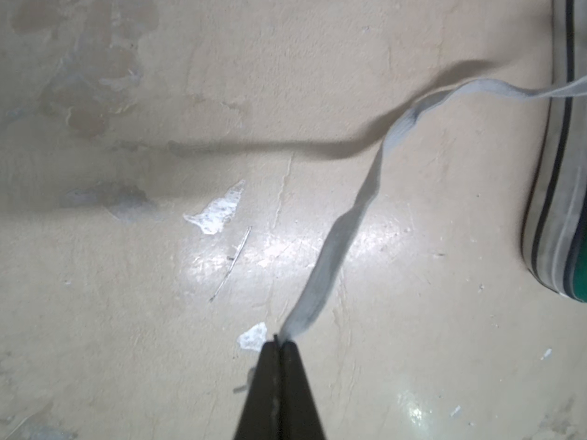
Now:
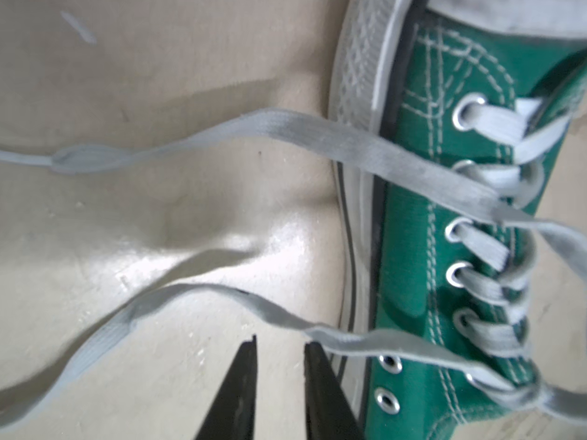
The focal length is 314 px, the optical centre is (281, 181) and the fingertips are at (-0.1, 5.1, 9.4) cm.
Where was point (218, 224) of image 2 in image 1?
[474, 34]
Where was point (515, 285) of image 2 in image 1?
out of view
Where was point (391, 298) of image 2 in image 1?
out of view
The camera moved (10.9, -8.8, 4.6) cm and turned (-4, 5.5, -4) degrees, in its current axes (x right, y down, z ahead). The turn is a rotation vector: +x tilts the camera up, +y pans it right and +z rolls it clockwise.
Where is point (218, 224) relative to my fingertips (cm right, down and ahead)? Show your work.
Match in image 1: (474, 34)
Lens distortion: small
Corrected for the turn = (474, 34) rotated by (4, -5.5, 4) degrees = (450, 28)
Parallax in x = 450 - 218 = 232 px
Pixels from centre = 450 - 281 = 169 px
Depth = (focal length * move right - pixels from centre * move ahead) / parallax = (314 * 10.9 - 169 * 4.6) / 232 = (3422.6 - 777.4) / 232 = 2645.2 / 232 = 11.4 cm
Right of the camera = (x - centre x) * depth / focal length = (218 - 281) * 11.4 / 314 = -2.3 cm
Down from the camera = (y - centre y) * depth / focal length = (224 - 181) * 11.4 / 314 = 1.6 cm
Offset = (right, down, depth) - fingertips = (-2.3, 1.6, 11.4) - (-0.1, 5.1, 9.4) = (-2.2, -3.5, 2.0) cm
Would the fingertips close on that exact spot? no
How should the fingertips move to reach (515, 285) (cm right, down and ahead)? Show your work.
Match in image 1: out of view, so can't triangulate
Depth ≈ 9.7 cm
Right of the camera ≈ 7.3 cm
Down from the camera ≈ 3.0 cm
Offset = (right, down, depth) - fingertips = (7.3, 3.0, 9.7) - (-0.1, 5.1, 9.4) = (7.4, -2.1, 0.3) cm
Would the fingertips close on that exact spot? no
